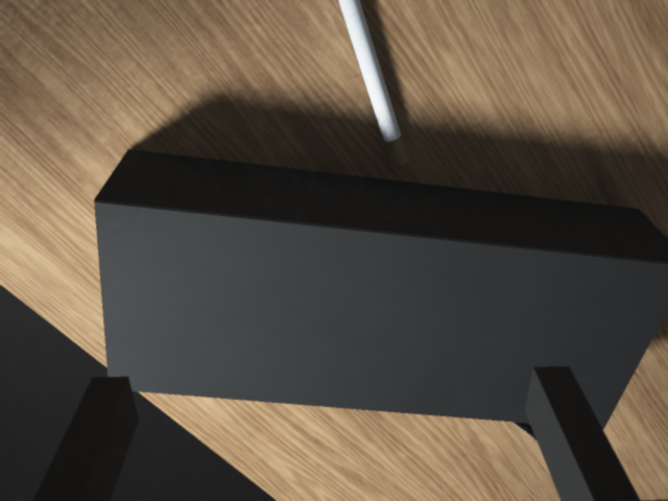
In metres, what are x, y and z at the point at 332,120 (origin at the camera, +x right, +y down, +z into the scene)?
(-0.001, -0.060, 0.278)

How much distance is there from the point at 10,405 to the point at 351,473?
1.084 m

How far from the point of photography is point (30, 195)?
0.295 meters

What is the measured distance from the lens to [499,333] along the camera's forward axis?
279mm

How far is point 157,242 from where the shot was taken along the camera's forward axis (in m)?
0.249

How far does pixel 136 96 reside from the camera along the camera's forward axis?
0.886 feet

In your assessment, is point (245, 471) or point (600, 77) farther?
point (245, 471)

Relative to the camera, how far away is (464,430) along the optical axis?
39.0cm

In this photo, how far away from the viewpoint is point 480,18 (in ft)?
0.839

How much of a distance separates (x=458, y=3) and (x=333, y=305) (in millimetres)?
138

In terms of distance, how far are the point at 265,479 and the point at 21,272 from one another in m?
0.207

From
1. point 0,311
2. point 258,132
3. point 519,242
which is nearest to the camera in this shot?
point 519,242

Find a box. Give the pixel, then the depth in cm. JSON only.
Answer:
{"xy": [367, 289], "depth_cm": 26.4}

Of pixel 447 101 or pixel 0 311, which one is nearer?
pixel 447 101

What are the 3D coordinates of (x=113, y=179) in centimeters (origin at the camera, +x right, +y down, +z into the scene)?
(-9.3, -3.0, 25.5)

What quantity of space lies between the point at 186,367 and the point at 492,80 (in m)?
0.192

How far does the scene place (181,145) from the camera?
0.283 metres

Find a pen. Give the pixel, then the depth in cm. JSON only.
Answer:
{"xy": [374, 80], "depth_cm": 26.1}

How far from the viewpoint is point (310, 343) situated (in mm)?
280
